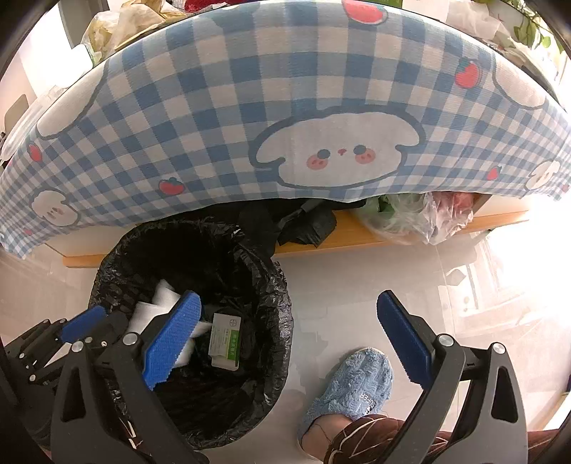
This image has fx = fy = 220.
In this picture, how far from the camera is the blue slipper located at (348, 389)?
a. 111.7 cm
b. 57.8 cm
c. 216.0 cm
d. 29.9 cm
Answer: d
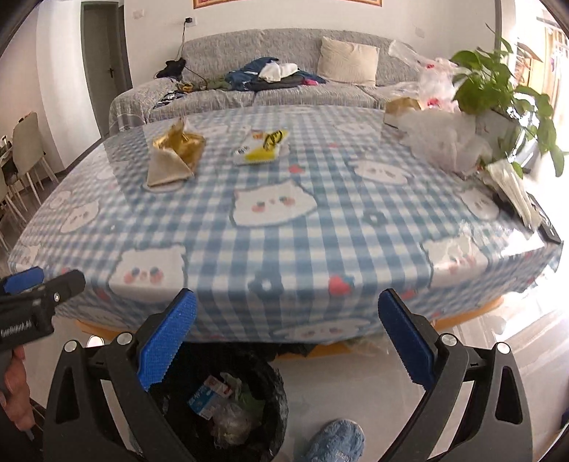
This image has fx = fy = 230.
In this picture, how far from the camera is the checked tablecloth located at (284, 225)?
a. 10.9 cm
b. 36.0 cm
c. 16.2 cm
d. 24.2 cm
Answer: d
